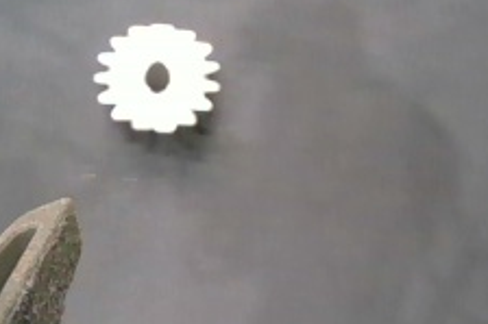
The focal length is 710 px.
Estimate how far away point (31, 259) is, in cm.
10.7
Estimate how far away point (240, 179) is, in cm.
34.1
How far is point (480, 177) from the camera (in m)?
0.351
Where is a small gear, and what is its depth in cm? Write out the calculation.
Position in the image: (157, 81)
Opposite edges: (94, 78), (212, 78)
Size in the image = 212 - 94 = 118 px
True size ≈ 5.2 cm
Depth = focal length · true size / size in the image = 710 · 5.2 / 118 = 31.3 cm
